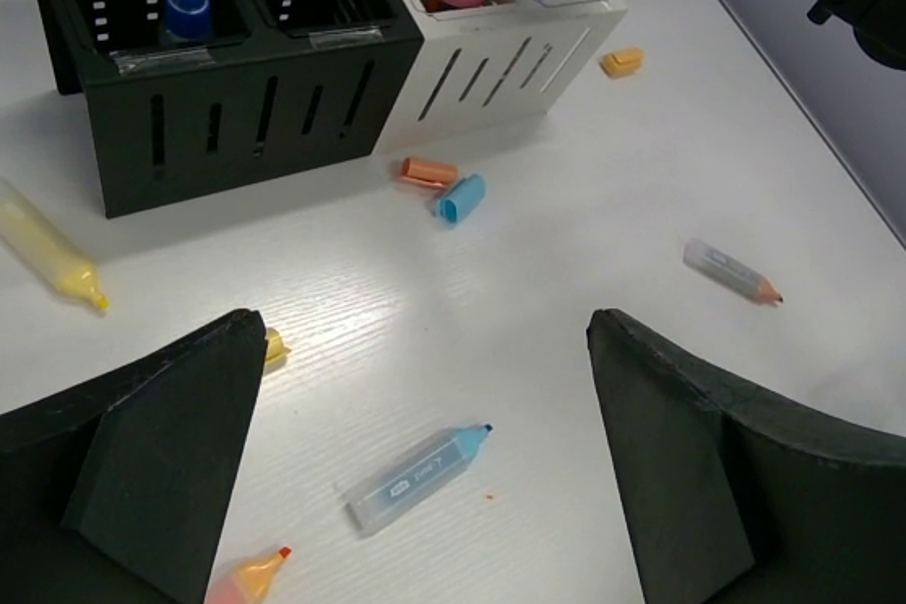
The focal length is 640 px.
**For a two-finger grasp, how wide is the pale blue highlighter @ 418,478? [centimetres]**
Something like 3 centimetres.

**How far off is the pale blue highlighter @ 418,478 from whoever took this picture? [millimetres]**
375 millimetres.

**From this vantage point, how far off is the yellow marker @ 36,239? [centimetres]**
The camera is 36 centimetres from the yellow marker @ 36,239.

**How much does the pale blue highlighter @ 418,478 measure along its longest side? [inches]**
Looks like 4 inches.

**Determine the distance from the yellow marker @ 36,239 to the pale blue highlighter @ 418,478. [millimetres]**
Somewhere around 261 millimetres.

